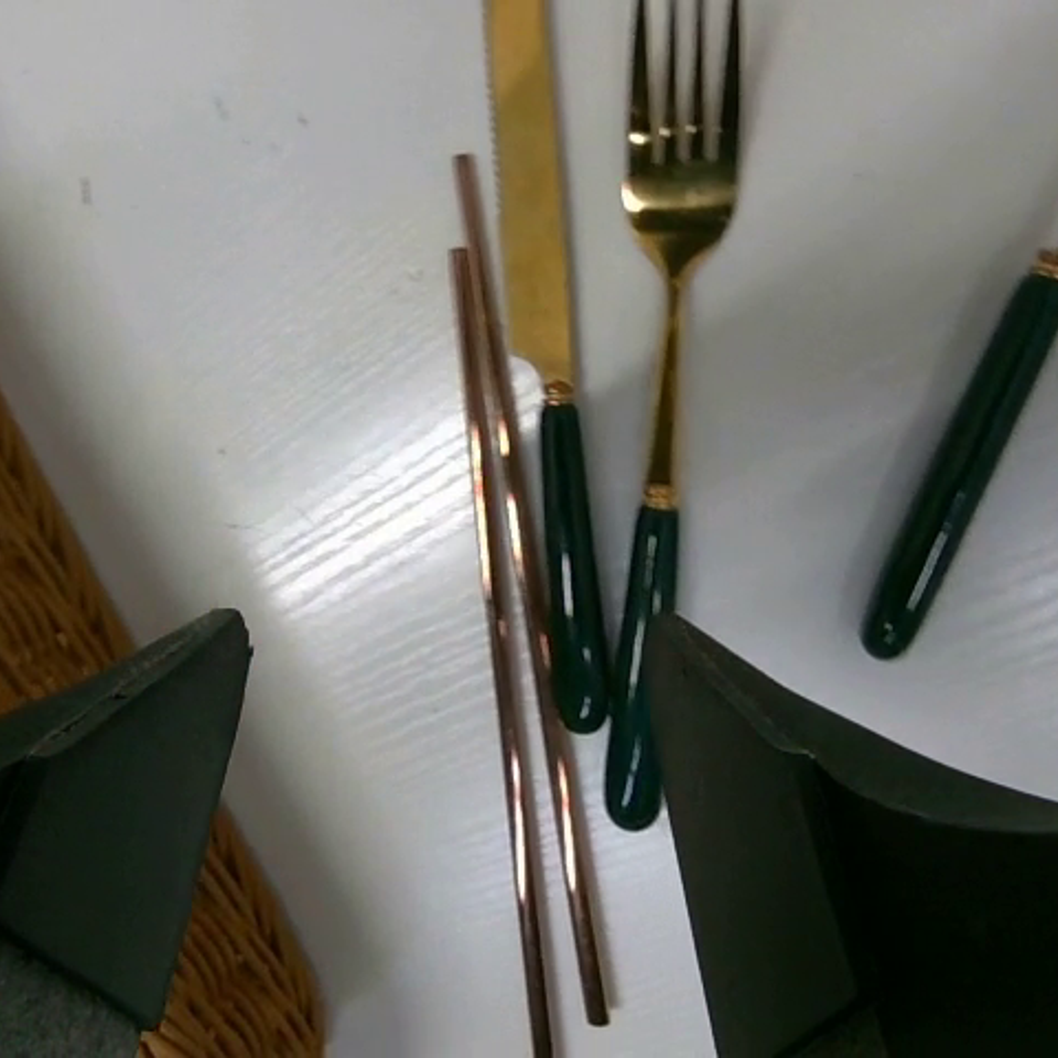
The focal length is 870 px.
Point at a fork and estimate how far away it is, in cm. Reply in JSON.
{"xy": [675, 133], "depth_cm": 18.3}
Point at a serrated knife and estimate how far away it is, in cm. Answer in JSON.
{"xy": [569, 576], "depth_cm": 20.8}
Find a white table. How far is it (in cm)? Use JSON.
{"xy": [300, 331], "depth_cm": 22.1}
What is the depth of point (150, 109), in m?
0.219
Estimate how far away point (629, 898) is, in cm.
23.0
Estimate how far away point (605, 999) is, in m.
0.239
